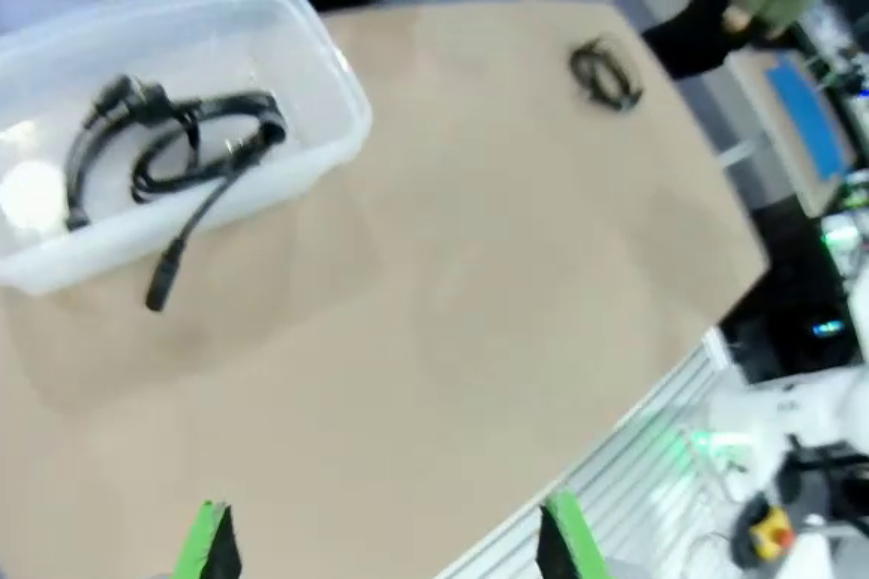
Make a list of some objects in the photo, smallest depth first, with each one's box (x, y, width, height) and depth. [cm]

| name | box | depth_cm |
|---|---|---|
| black cable | [64, 76, 222, 236] | 41.2 |
| black cable | [569, 36, 74, 76] | 74.4 |
| blue mat | [767, 57, 81, 123] | 146.8 |

